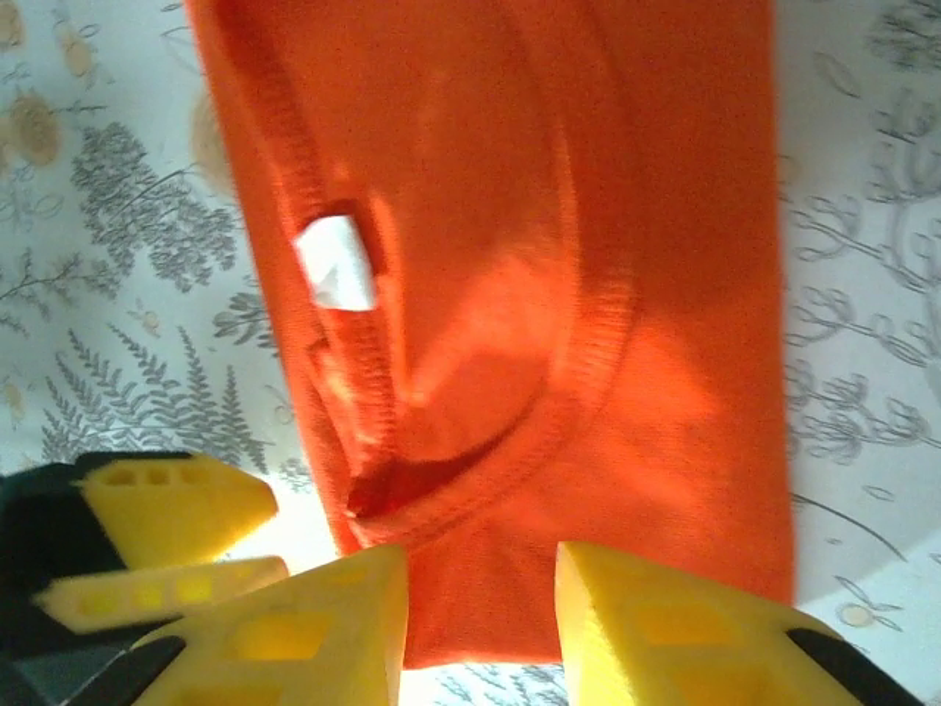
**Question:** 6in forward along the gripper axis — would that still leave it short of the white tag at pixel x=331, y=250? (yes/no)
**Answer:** No.

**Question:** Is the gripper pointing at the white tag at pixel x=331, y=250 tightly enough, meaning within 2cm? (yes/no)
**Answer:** No.

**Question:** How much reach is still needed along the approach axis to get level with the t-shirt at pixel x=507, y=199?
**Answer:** That'd be 7.1cm.

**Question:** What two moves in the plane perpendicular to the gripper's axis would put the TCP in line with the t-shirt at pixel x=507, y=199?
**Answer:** It's 0.7cm to the right and 4.7cm up in the gripper's frame.

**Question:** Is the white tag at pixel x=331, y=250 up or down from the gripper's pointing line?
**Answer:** Move the gripper up.

